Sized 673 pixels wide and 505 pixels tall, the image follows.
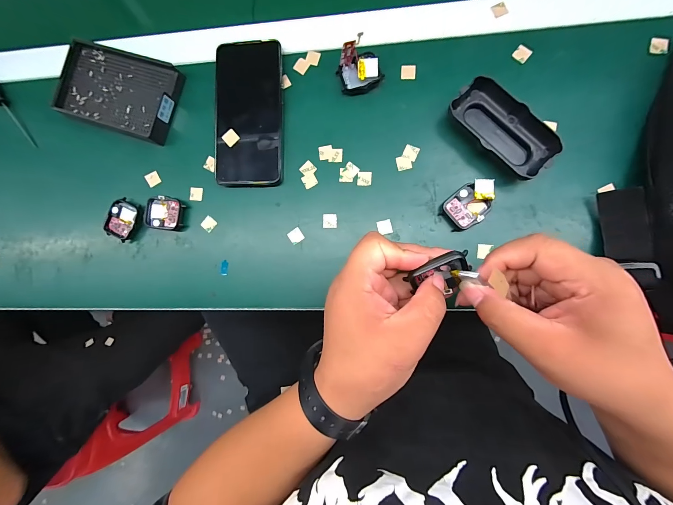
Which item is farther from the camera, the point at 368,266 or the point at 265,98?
the point at 265,98

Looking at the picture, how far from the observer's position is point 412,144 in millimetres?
315

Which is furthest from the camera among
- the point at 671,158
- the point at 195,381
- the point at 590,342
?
the point at 195,381

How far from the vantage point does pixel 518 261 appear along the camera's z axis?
0.600ft

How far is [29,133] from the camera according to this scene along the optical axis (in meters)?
0.372

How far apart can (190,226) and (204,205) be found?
0.031 m

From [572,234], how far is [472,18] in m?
0.259

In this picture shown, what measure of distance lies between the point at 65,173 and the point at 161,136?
0.145m

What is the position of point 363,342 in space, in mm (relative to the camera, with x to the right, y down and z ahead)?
(18, 58, 186)

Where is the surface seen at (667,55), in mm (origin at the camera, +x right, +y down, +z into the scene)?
(336, -200, 290)

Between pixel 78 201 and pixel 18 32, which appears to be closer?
pixel 78 201

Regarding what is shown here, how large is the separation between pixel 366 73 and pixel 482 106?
0.129 metres

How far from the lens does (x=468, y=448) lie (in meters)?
0.236

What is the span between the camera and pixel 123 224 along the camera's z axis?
342mm

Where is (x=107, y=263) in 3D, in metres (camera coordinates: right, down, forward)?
(-0.283, 0.013, 0.351)

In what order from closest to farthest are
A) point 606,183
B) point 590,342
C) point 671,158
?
point 590,342, point 671,158, point 606,183

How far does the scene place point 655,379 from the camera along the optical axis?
0.163 m

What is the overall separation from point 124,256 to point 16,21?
2.040 ft

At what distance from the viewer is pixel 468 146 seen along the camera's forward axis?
0.306m

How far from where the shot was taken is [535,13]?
0.303 meters

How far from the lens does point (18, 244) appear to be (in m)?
0.367

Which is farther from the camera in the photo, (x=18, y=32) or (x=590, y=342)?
(x=18, y=32)

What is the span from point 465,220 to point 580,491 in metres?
0.223
